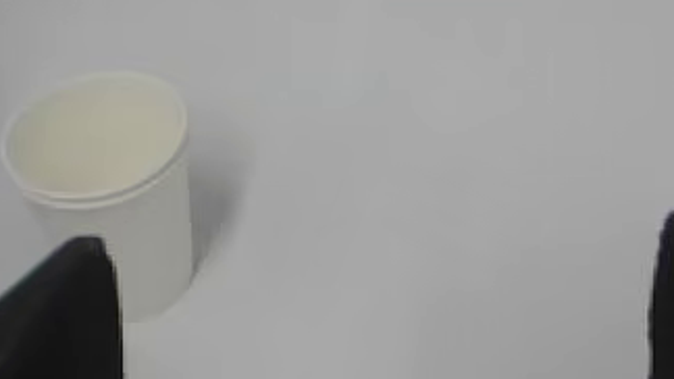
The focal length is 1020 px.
Operator: Check whether the width of the paper cup @ (94,153) is under 100 millimeters.
Robot: yep
Operator: Sanity check: how long is the paper cup @ (94,153) really in millimeters?
Robot: I'd put the paper cup @ (94,153) at 101 millimeters.
Operator: Depth to the paper cup @ (94,153), please. Report lengths in millimeters.
Robot: Roughly 453 millimeters from the viewpoint.
